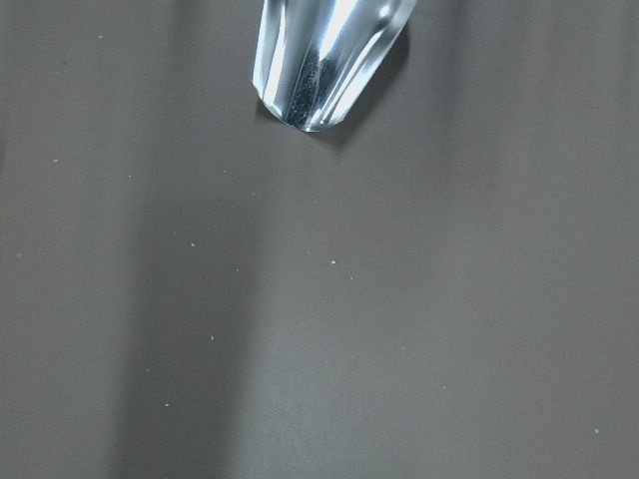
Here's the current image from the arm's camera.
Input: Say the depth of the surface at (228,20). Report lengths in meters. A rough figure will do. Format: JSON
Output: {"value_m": 0.33}
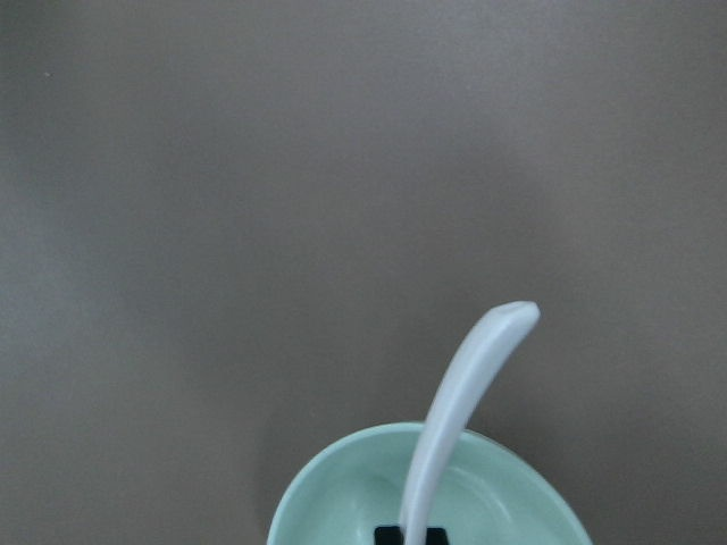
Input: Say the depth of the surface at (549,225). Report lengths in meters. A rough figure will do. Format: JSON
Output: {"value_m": 0.25}
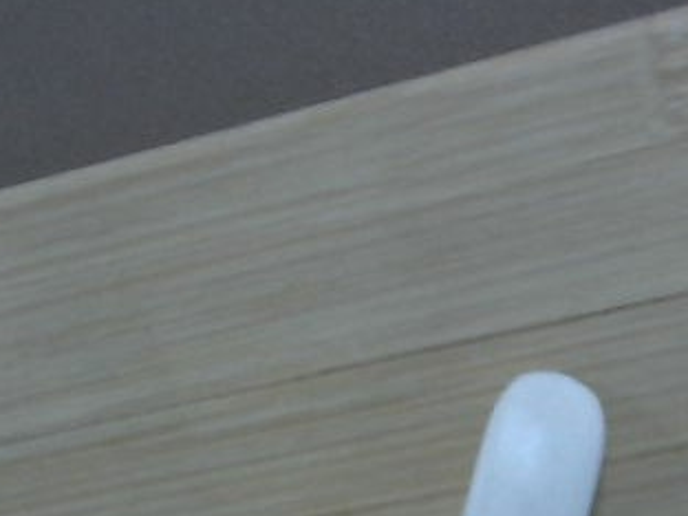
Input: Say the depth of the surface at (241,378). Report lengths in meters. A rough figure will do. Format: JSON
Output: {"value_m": 0.16}
